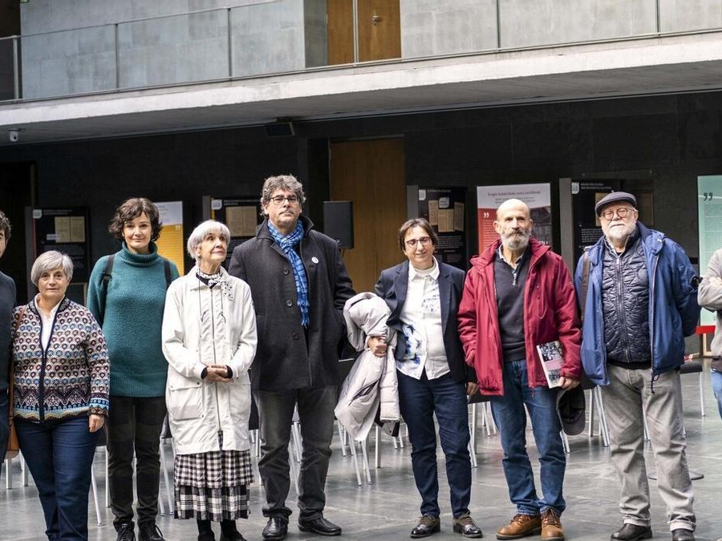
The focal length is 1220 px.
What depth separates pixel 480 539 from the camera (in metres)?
6.42

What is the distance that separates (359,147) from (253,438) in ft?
32.6

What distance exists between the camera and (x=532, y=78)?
14370 millimetres

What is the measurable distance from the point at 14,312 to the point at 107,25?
12.4 meters

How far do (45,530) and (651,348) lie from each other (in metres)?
3.55

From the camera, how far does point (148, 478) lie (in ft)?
21.1

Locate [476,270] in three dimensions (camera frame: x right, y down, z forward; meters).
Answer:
(0.61, 0.00, 6.41)

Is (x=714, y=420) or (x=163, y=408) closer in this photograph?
(x=163, y=408)

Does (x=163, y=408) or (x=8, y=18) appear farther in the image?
(x=8, y=18)

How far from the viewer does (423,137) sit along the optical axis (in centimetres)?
1771

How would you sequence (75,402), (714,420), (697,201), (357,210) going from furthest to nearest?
1. (357,210)
2. (697,201)
3. (714,420)
4. (75,402)

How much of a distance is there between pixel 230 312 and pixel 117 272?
0.64 metres

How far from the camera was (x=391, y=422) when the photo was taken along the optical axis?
6.68m

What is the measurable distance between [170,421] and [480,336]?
1.65 m

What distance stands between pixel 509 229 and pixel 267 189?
4.38ft

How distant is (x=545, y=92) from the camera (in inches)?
618

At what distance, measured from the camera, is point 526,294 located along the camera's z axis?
246 inches

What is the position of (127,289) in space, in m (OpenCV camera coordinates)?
(-1.20, 0.10, 6.30)

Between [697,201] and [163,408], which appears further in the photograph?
[697,201]

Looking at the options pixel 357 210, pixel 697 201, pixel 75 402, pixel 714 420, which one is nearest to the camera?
pixel 75 402

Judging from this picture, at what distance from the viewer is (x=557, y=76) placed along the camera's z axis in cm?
1419

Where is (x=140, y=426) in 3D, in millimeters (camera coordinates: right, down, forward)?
(-1141, 811, 6351)

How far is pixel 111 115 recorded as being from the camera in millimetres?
17665
